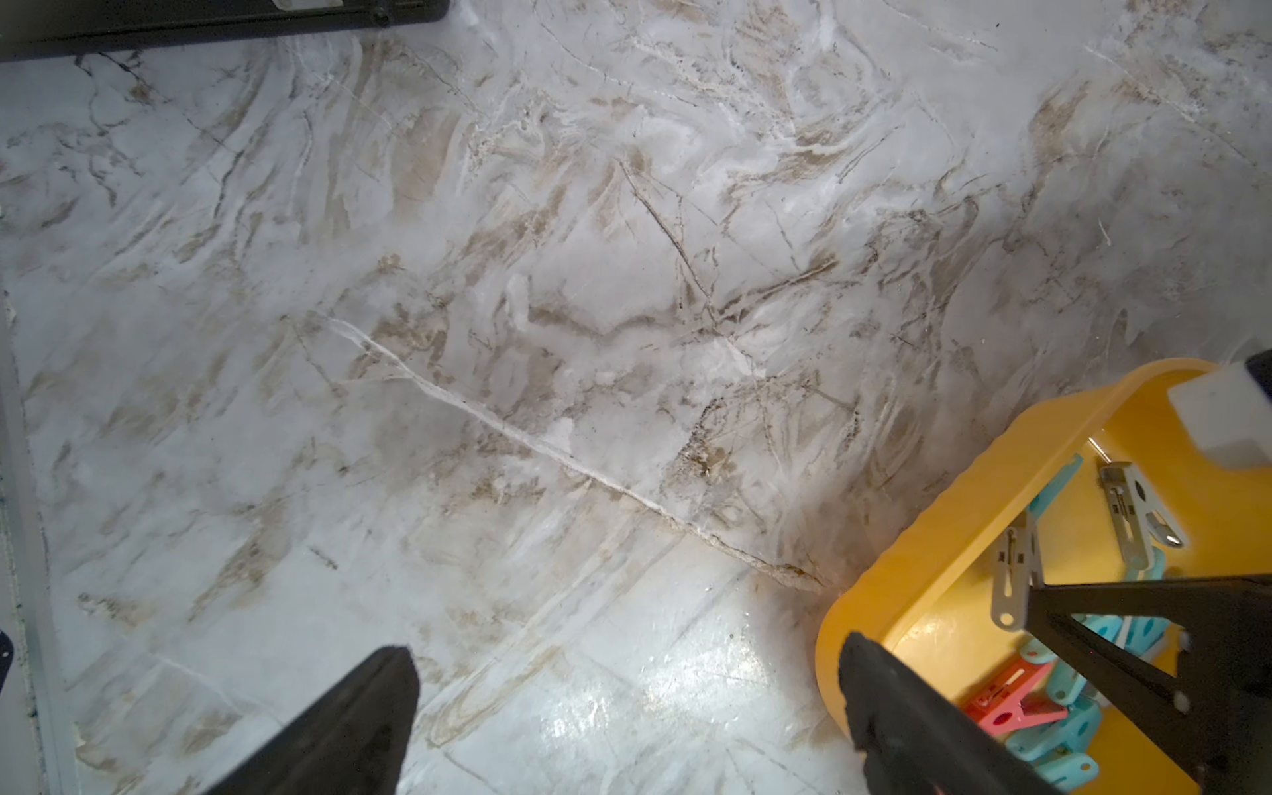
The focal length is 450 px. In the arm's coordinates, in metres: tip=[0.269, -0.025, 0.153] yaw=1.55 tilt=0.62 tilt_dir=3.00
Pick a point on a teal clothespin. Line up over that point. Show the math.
Teal clothespin: at (1031, 743)
Spot straight below the gripper: (606, 551)
Offset right in the image ≈ 0.224 m
Offset up in the image ≈ -0.094 m
Image right, in the arm's axes = (cos(yaw), sin(yaw)) = (cos(1.55), sin(1.55)) = (0.021, 1.000)
Image up, in the arm's axes = (-sin(yaw), cos(yaw)) = (-1.000, 0.021)
Move = offset right × image right + offset up × image up = 0.224 × (0.021, 1.000) + (-0.094) × (-1.000, 0.021) = (0.099, 0.222) m
New position = tip + move = (0.269, -0.025) + (0.099, 0.222) = (0.368, 0.197) m
Distance to move = √(0.099² + 0.222²) = 0.243 m
Lined up already (within 0.02 m)? 0.243 ≥ 0.02, so no
